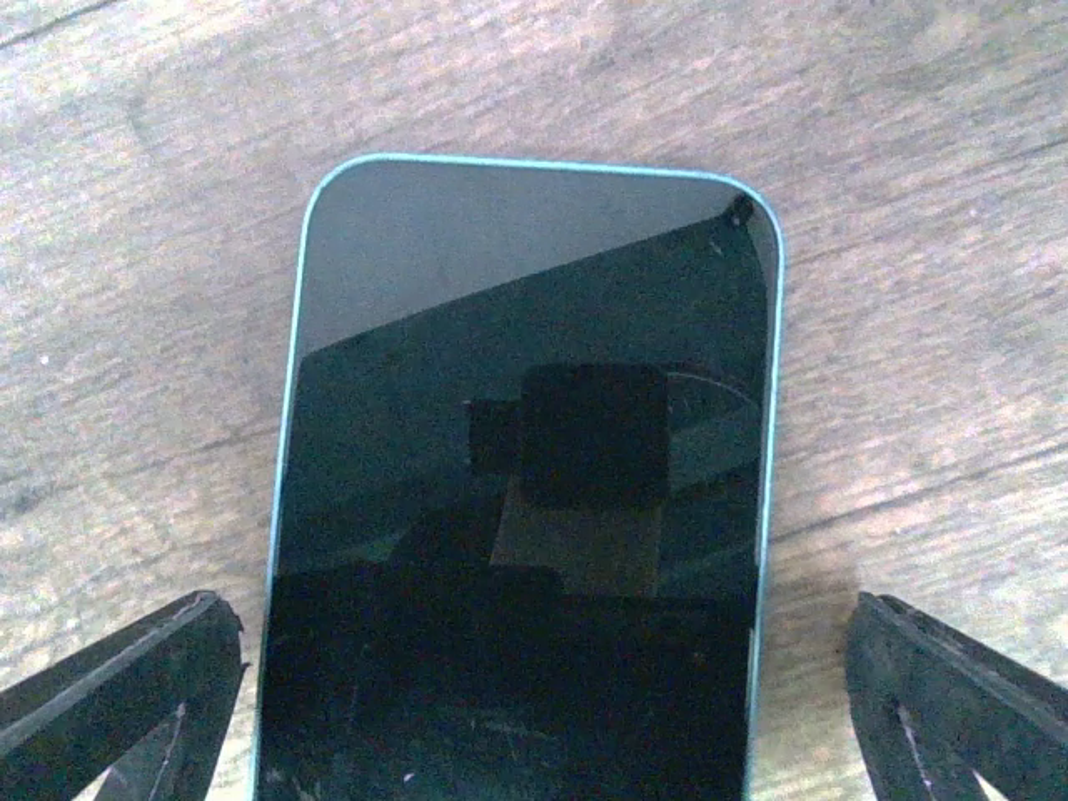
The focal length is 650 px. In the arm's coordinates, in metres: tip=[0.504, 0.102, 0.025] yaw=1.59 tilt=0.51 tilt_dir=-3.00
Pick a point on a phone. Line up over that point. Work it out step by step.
Phone: pixel (524, 493)
Going straight down, the gripper lands at: (541, 634)
Offset right in the image ~ -0.003 m
Offset up in the image ~ 0.021 m
Image right, in the arm's axes = (cos(yaw), sin(yaw)) = (cos(1.59), sin(1.59)) = (-0.019, 1.000)
Image up, in the arm's axes = (-sin(yaw), cos(yaw)) = (-1.000, -0.019)
Move = offset right * image right + offset up * image up = -0.003 * (-0.019, 1.000) + 0.021 * (-1.000, -0.019) = (-0.021, -0.003) m
New position = tip + move = (0.504, 0.102) + (-0.021, -0.003) = (0.483, 0.099) m
Length of the move = sqrt((-0.021)**2 + (-0.003)**2) = 0.021 m
Lined up before moving (within 0.02 m)? 0.021 >= 0.02, so no
